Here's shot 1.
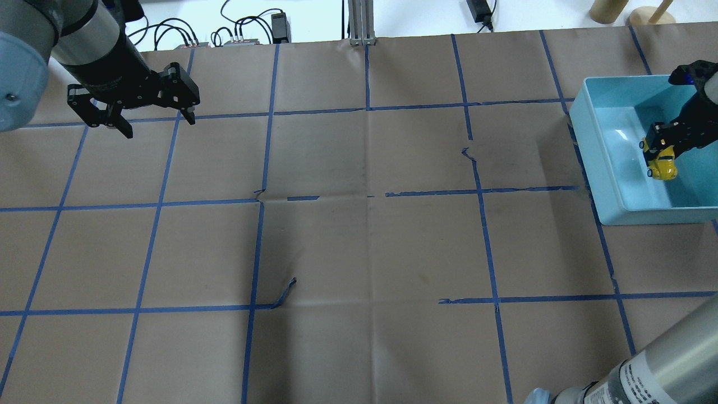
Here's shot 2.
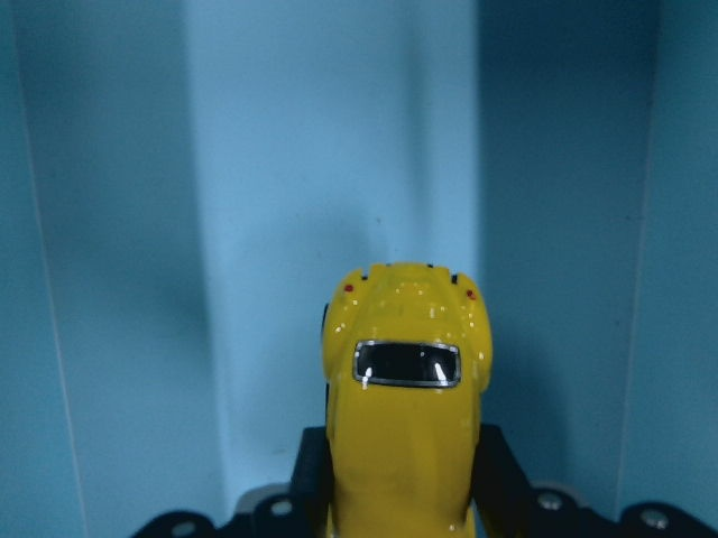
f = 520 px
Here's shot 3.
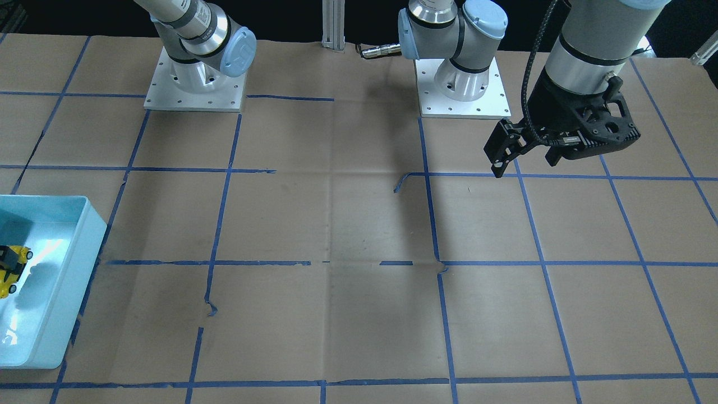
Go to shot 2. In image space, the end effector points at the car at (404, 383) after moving up.
